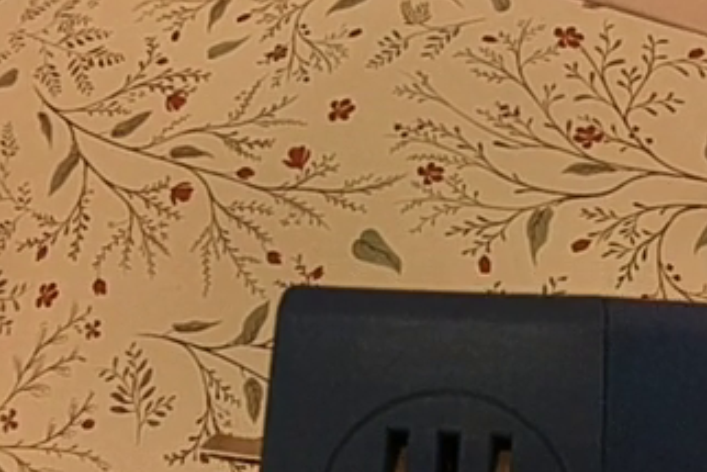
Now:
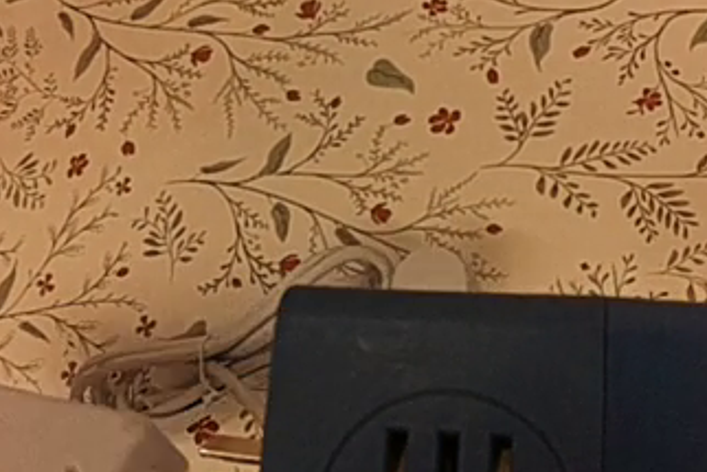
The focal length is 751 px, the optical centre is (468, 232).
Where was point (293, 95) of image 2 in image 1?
[273, 257]
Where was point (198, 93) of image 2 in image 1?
[175, 237]
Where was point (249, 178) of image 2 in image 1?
[222, 345]
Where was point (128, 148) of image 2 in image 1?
[99, 286]
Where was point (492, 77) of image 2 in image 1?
[484, 266]
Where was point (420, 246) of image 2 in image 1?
hidden
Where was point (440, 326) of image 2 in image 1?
on the gripper
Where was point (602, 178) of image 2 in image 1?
hidden
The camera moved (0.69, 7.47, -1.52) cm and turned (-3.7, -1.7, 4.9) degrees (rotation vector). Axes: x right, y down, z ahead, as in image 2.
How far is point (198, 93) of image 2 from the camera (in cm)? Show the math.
In image 1: (175, 237)
Lens distortion: too large to triangulate
Estimated depth ~ 43.1 cm
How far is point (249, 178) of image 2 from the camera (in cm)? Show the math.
In image 1: (222, 345)
Lens distortion: too large to triangulate
Estimated depth ~ 39.9 cm
